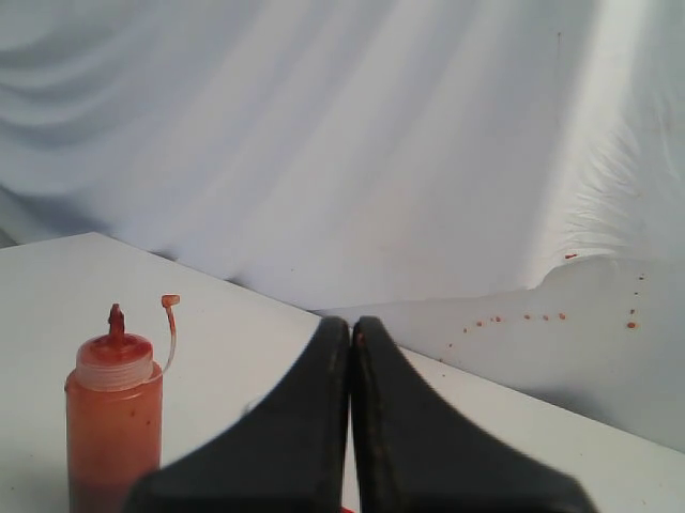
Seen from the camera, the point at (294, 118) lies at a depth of 849 mm.
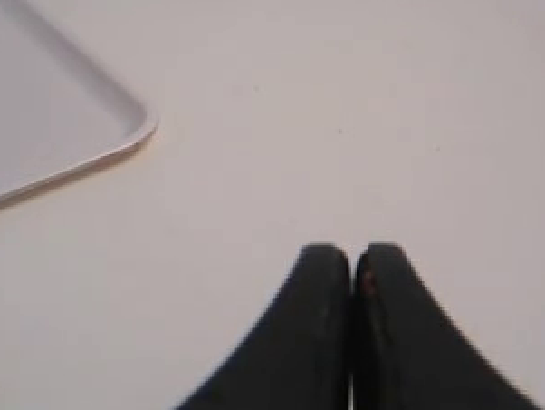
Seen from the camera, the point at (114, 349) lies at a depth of 356 mm.
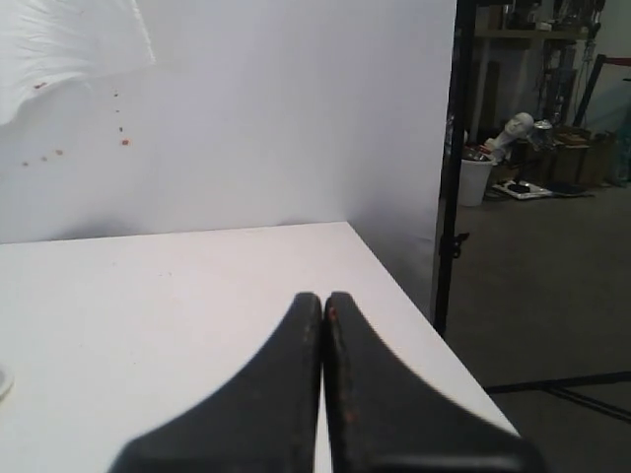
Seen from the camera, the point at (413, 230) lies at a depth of 832 mm.
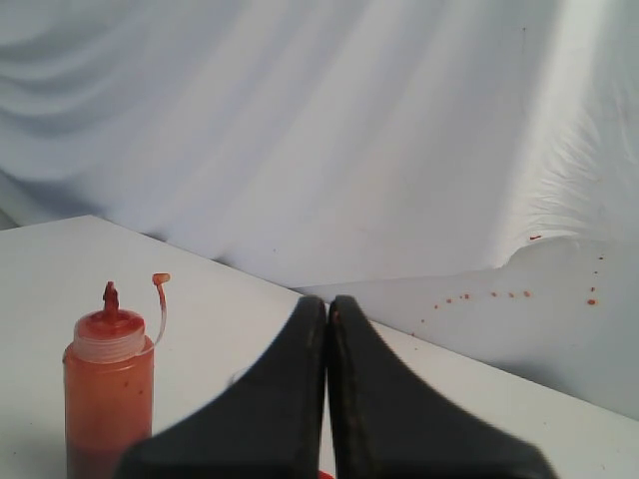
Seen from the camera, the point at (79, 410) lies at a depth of 399 mm.
